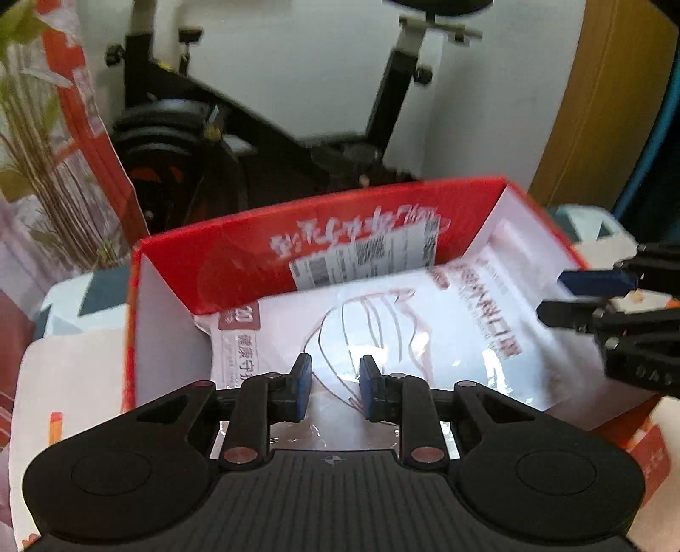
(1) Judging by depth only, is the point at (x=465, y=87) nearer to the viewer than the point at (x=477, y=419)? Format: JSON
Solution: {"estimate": false}
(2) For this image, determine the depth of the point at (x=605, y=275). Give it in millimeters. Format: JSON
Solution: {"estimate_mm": 144}
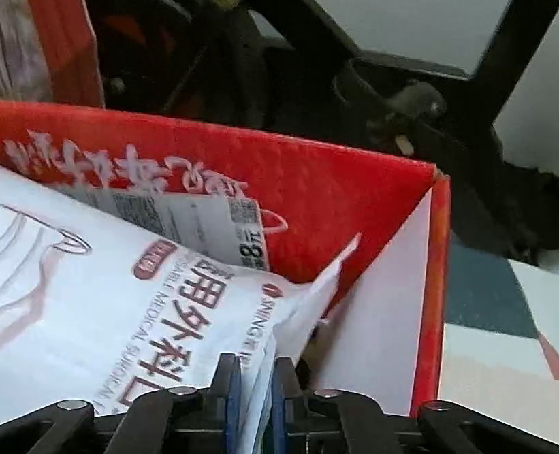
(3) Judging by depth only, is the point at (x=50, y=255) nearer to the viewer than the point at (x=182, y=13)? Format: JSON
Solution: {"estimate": true}
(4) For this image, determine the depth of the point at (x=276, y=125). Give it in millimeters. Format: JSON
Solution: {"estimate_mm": 857}
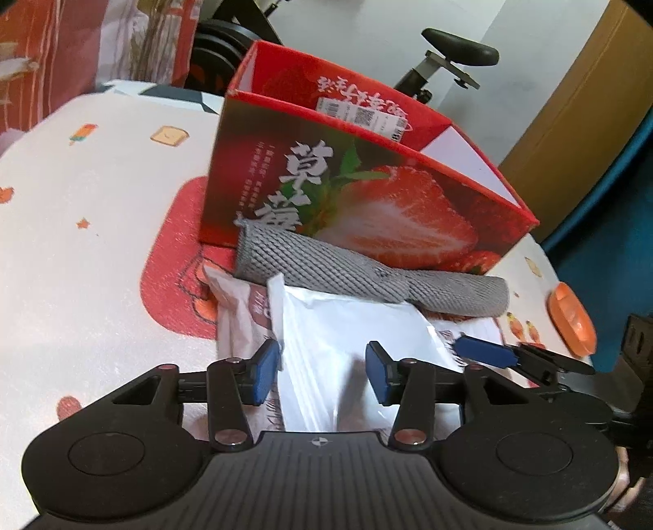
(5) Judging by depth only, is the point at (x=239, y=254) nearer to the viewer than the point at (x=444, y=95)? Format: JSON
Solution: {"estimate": true}
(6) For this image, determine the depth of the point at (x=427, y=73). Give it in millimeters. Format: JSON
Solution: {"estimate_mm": 724}
